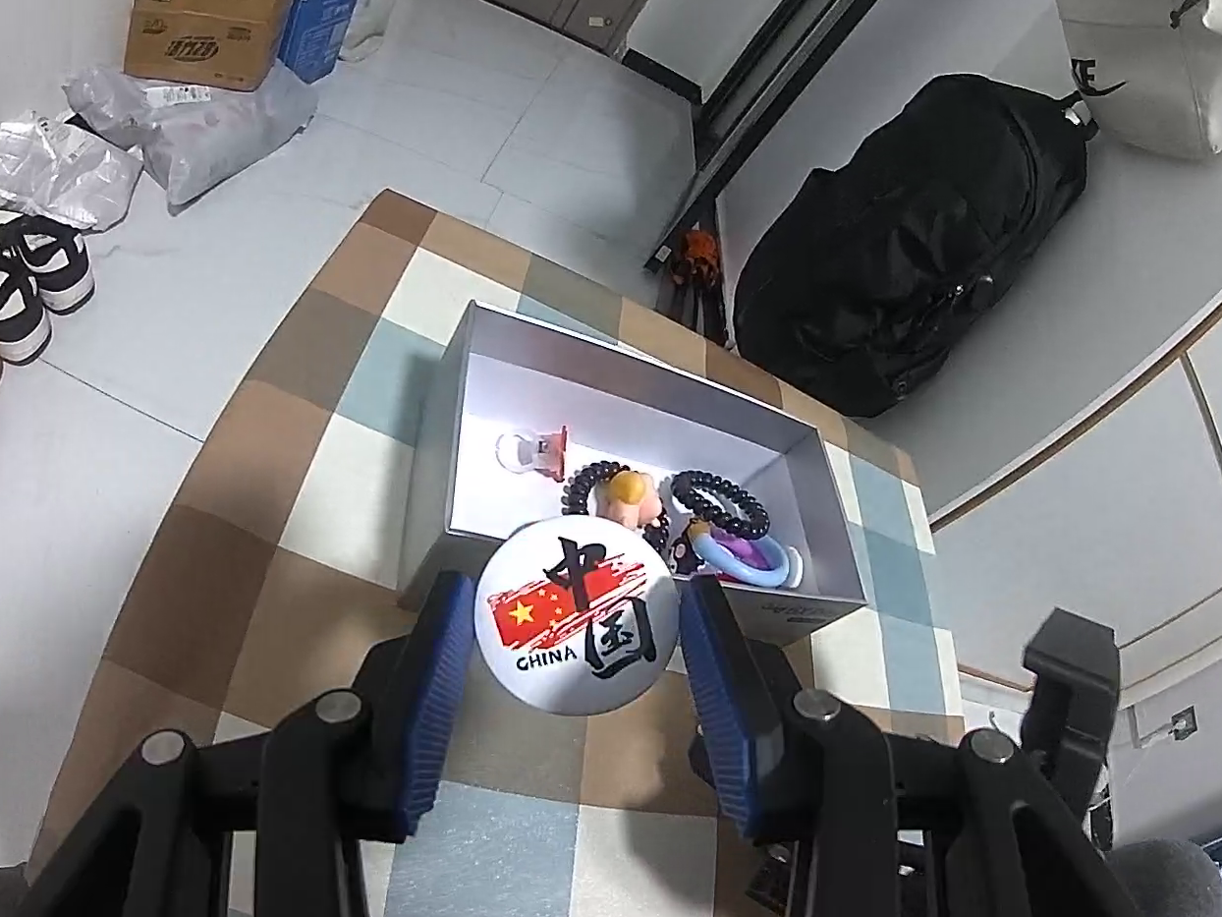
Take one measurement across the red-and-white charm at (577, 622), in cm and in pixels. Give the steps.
True span ≈ 4.0 cm
Endpoints: (577, 515), (577, 715)
Span in pixels = 715 - 515 = 200 px
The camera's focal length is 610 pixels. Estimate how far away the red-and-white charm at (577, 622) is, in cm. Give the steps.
Distance from the camera = focal length · true span / span in pixels = 610 · 4.0 / 200 = 12.2 cm
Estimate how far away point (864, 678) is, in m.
0.289
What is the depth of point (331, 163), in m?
0.963
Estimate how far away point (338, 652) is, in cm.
18.3
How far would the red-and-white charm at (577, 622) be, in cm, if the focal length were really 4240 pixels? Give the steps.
Distance from the camera = focal length · true span / span in pixels = 4240 · 4.0 / 200 = 84.8 cm
